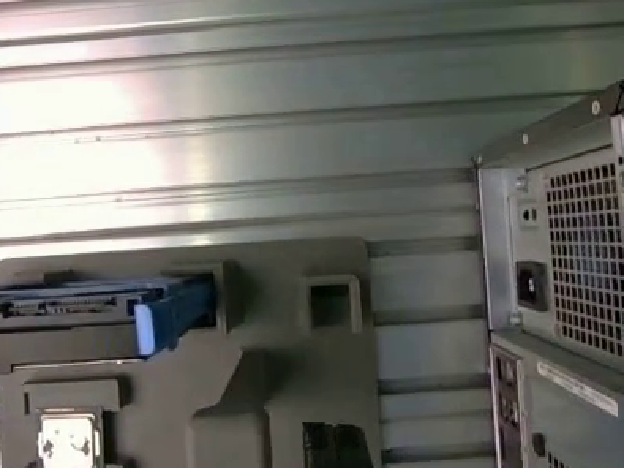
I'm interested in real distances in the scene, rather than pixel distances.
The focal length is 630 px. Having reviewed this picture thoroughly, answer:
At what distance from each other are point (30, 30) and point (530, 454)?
36.0 centimetres

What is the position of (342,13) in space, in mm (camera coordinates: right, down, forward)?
(17, -130, 366)

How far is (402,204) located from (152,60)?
0.170 metres

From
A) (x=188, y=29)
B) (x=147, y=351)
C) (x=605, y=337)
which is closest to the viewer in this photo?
(x=147, y=351)

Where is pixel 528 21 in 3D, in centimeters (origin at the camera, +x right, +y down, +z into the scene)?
(12.8, -12.6, 36.9)

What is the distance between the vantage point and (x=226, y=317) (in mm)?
321

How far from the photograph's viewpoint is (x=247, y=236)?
1.197ft

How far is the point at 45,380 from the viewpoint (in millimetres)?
351

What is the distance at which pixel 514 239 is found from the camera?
34.7 centimetres

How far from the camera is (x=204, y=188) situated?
364 mm

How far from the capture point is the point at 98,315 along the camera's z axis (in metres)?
0.208

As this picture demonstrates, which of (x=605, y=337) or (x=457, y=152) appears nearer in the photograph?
(x=605, y=337)

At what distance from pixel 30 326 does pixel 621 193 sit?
199mm

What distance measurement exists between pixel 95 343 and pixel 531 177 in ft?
0.731

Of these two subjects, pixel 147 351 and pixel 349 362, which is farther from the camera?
pixel 349 362

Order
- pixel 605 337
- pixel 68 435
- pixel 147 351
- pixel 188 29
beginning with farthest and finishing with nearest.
pixel 188 29 > pixel 68 435 > pixel 605 337 > pixel 147 351

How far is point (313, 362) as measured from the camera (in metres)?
0.360

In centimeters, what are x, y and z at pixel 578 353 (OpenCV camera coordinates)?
(11.6, 5.2, 27.7)

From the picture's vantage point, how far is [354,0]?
0.367 meters

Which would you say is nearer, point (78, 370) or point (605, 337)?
point (605, 337)

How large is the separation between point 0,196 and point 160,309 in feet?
0.693

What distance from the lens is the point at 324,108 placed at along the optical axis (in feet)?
1.200

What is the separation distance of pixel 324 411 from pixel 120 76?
9.01 inches
